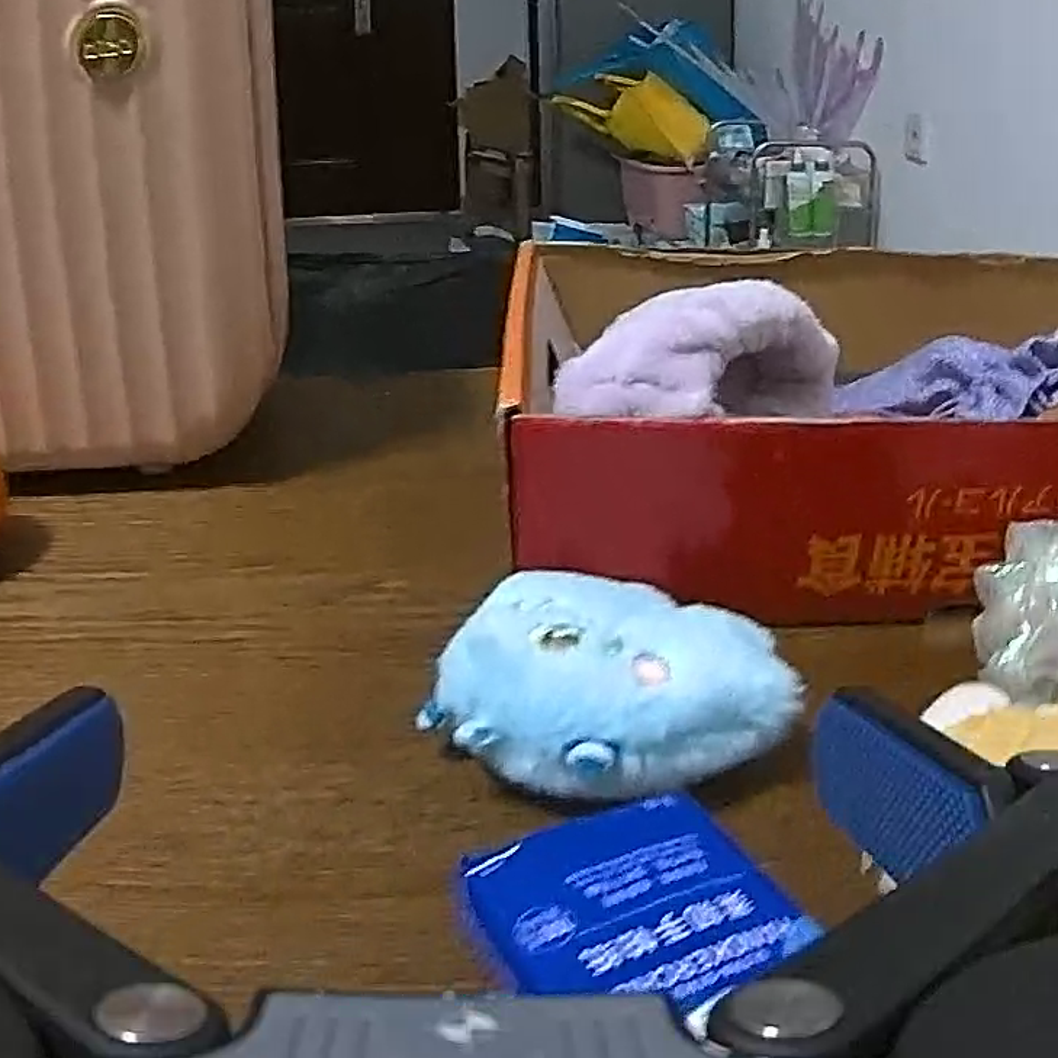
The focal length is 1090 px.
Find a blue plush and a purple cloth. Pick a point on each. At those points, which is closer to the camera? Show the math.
Blue plush: pixel (610, 682), depth: about 24.1 cm
Purple cloth: pixel (958, 370), depth: about 37.6 cm
Depths: 24.1 < 37.6
Closer: blue plush
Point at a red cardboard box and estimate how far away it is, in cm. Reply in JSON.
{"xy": [944, 523], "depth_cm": 30.2}
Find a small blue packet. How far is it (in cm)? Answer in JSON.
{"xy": [624, 893], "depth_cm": 19.1}
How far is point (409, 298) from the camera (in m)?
1.218
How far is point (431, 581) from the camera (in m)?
0.359
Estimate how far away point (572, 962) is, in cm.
17.6
